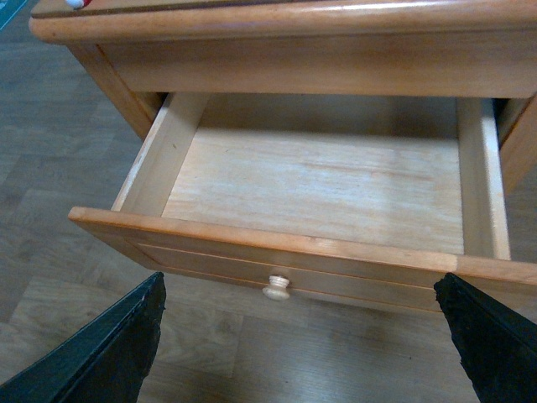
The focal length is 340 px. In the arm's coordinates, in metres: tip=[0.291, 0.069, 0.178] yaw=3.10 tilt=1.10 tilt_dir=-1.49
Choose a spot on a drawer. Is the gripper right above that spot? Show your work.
Drawer: pixel (319, 193)
Spot straight below the gripper: (341, 391)
Offset right in the picture ≈ 0.001 m
Offset up in the picture ≈ 0.179 m
Picture right, in the arm's axes = (cos(yaw), sin(yaw)) = (cos(3.10), sin(3.10)) = (-0.999, 0.042)
Picture up, in the arm's axes = (-sin(yaw), cos(yaw)) = (-0.042, -0.999)
Move = offset right * picture right + offset up * picture up = 0.001 * (-0.999, 0.042) + 0.179 * (-0.042, -0.999) = (-0.009, -0.179) m
Goal = tip + move = (0.291, 0.069) + (-0.009, -0.179) = (0.282, -0.110) m
Distance to move = sqrt((-0.009)^2 + (-0.179)^2) = 0.179 m
Lined up (within 0.02 m)? 0.179 >= 0.02, so no
